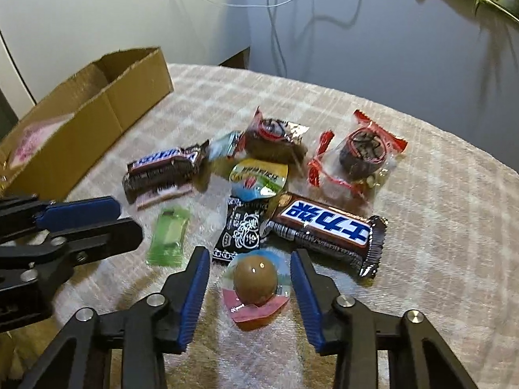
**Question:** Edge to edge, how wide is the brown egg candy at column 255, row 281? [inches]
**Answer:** Looks like 1.0 in.

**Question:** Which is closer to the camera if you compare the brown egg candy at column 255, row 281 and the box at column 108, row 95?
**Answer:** The brown egg candy is the nearer one.

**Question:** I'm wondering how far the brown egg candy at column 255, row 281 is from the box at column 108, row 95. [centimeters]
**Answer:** Around 22.4 cm, point to point.

